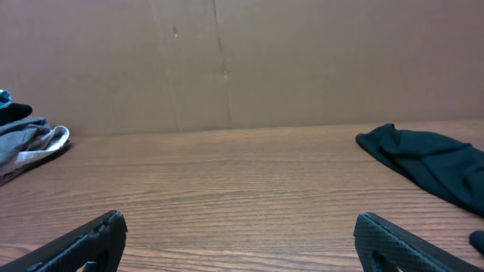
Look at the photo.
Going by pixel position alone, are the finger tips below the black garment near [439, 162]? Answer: Yes.
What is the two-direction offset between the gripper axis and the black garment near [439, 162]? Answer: 302 mm to the right and 120 mm down.
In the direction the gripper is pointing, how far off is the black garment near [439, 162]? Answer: ~249 mm.
